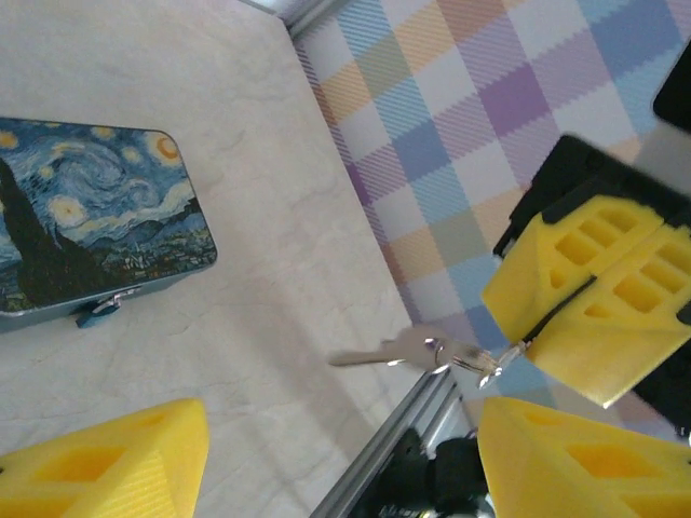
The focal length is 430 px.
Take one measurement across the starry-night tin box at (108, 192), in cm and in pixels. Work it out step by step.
Real size ≈ 14.4 cm
Opposite edges: (108, 127), (108, 313)
Size in pixels = 313 - 127 = 186 px
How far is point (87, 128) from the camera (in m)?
0.313
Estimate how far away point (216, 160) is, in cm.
52.3
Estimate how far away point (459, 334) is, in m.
0.821
